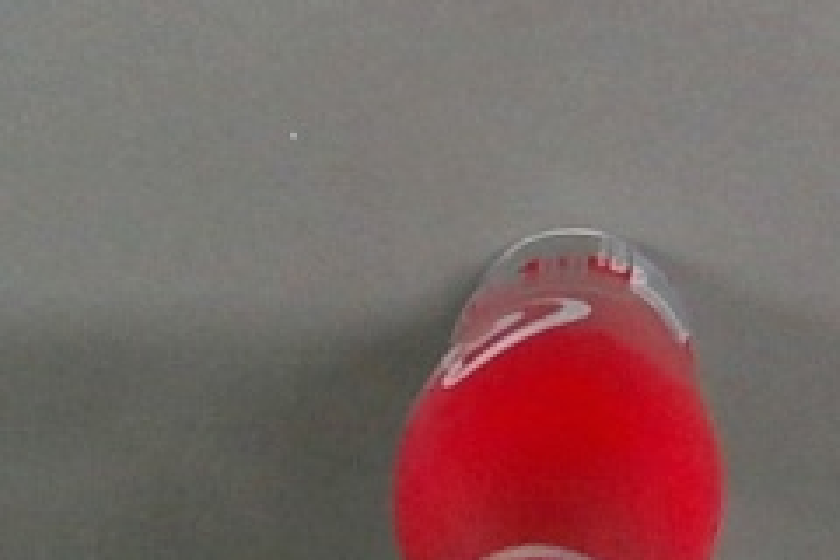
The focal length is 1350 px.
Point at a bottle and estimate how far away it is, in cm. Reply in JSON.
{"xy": [561, 449], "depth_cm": 17.5}
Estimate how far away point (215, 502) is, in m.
0.319
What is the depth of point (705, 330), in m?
0.317
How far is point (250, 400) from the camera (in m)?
0.316
